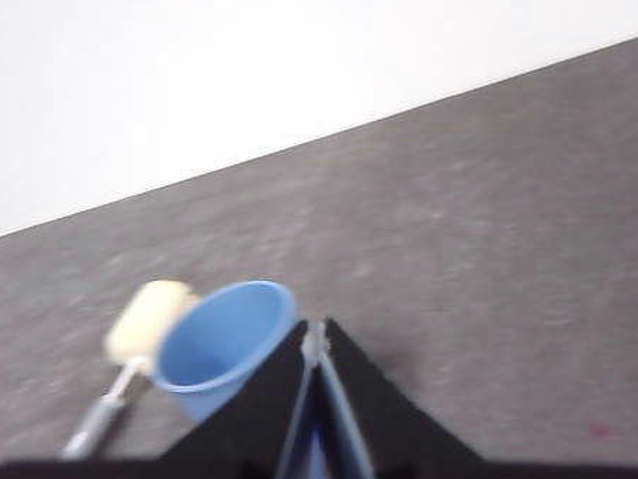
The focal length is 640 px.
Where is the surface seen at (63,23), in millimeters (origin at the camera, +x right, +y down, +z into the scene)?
(-327, -277, 814)

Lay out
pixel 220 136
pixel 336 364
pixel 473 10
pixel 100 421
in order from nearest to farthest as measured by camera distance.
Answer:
pixel 336 364
pixel 100 421
pixel 473 10
pixel 220 136

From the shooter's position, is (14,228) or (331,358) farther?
(14,228)

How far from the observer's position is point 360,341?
18.07 inches

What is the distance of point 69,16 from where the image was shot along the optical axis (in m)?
0.807

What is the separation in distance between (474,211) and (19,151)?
2.313 feet

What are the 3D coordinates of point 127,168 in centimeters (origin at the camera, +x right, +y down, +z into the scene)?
(-27.6, -10.2, 92.3)

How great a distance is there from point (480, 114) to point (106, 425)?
47.9 cm

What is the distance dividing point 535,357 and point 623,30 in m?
0.478

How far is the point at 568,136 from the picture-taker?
578 mm

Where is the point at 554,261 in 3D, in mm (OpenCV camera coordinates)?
(162, 15, 445)

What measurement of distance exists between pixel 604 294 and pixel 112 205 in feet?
2.421

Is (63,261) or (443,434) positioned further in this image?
(63,261)

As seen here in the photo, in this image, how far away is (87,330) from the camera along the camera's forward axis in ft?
2.112

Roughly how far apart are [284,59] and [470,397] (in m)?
0.533

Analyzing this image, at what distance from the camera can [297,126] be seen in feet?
2.740

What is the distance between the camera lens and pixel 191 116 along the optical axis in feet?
2.806

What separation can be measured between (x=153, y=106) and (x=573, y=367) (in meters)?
0.662

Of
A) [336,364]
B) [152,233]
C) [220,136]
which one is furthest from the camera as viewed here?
[220,136]

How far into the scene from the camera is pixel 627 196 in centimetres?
47.1

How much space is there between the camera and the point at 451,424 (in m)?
0.367

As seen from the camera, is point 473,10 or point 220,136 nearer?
point 473,10

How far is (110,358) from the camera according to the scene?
580 millimetres
